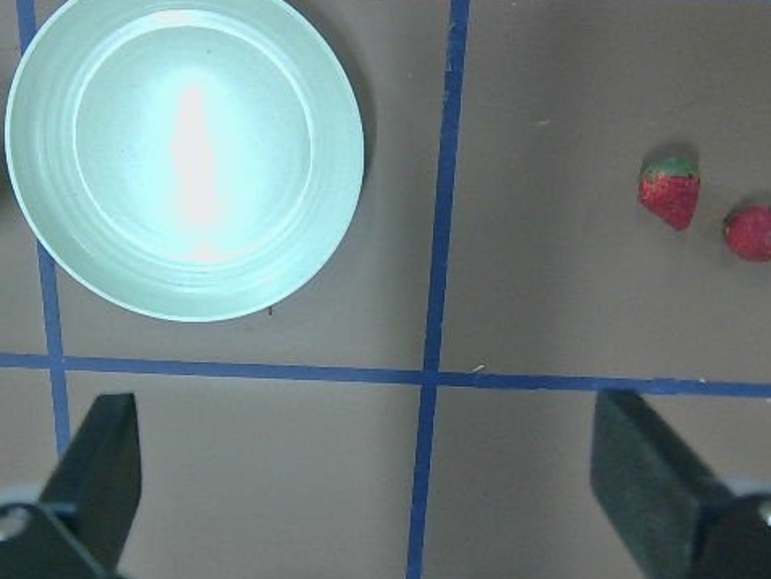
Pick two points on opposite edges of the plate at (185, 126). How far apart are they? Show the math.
Actual span ≈ 19.5 cm
Edge pixels: (5, 143), (362, 143)
Span in pixels = 362 − 5 = 357 px
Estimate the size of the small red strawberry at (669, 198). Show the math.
Actual span ≈ 3.6 cm
Edge pixels: (669, 159), (669, 225)
Span in pixels = 225 − 159 = 66 px
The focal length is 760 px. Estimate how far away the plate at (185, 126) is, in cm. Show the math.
Depth = focal length × actual span / span in pixels = 760 × 19.5 / 357 = 41.5 cm
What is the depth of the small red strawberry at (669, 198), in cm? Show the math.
Depth = focal length × actual span / span in pixels = 760 × 3.6 / 66 = 41.5 cm
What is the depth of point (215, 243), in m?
0.447
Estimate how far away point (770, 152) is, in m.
0.422
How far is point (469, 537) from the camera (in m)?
0.513
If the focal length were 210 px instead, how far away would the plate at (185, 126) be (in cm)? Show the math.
Depth = focal length × actual span / span in pixels = 210 × 19.5 / 357 = 11.5 cm
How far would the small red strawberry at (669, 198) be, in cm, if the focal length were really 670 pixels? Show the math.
Depth = focal length × actual span / span in pixels = 670 × 3.6 / 66 = 36.5 cm
